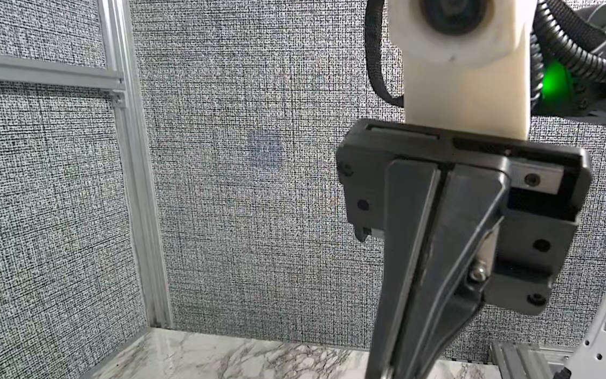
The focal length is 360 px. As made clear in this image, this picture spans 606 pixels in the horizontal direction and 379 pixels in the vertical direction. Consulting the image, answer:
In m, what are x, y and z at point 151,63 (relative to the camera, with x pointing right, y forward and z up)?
(-0.276, 0.775, 0.220)

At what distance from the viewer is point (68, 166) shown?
2.297 feet

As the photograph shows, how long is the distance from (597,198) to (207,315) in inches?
32.46

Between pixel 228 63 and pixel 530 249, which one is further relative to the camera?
pixel 228 63

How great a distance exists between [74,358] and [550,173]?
0.81 m

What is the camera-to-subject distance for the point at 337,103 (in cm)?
66.7

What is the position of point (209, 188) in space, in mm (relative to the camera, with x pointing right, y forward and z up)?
(-180, 787, -1)

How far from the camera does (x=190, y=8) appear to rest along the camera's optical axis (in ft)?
2.39

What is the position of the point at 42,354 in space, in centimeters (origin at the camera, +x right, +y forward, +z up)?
(-40.9, 65.5, -25.2)

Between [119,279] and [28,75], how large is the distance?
0.37m

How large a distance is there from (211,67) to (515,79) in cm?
68.8

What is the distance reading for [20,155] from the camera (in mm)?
633

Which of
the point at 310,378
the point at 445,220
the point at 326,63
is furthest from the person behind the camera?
the point at 326,63

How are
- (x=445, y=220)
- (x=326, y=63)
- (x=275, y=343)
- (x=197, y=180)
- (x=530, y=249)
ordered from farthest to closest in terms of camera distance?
(x=197, y=180) → (x=275, y=343) → (x=326, y=63) → (x=530, y=249) → (x=445, y=220)

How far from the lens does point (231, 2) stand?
70.0cm

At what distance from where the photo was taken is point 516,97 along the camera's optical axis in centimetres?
11.9

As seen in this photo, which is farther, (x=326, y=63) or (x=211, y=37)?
(x=211, y=37)

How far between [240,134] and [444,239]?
0.66 m

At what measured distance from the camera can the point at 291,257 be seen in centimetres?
75.4

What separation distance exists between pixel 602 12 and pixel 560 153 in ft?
0.52

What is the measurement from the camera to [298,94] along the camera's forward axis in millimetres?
689

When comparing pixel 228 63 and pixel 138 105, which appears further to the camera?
pixel 138 105

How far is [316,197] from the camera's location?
713 millimetres
